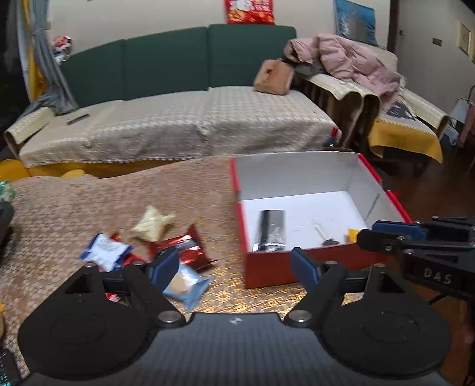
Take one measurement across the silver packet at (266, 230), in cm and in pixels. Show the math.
Actual size ≈ 4.6 cm
Opposite edges: (257, 230), (284, 230)
Apparent size = 284 − 257 = 27 px
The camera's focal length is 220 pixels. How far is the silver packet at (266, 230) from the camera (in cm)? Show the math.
Depth = focal length × actual size / apparent size = 220 × 4.6 / 27 = 37.5 cm
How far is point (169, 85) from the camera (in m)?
1.336
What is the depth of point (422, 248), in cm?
10.8
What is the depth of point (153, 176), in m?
0.540
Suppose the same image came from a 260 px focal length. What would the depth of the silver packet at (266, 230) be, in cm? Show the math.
Depth = focal length × actual size / apparent size = 260 × 4.6 / 27 = 44.3 cm
